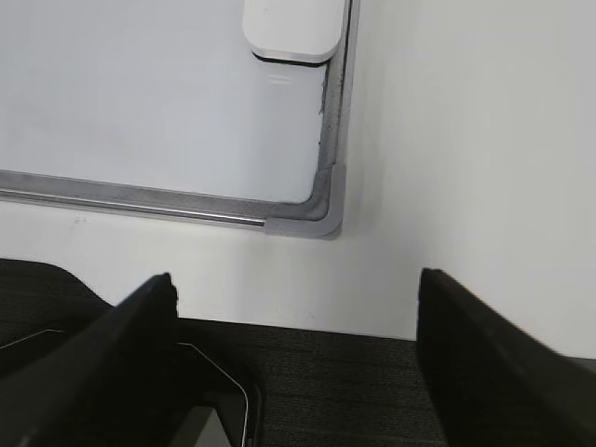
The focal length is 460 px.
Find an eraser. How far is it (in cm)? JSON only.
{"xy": [291, 28], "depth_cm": 28.2}
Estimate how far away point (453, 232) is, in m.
0.295
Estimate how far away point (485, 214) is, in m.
0.297
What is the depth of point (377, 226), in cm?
29.4
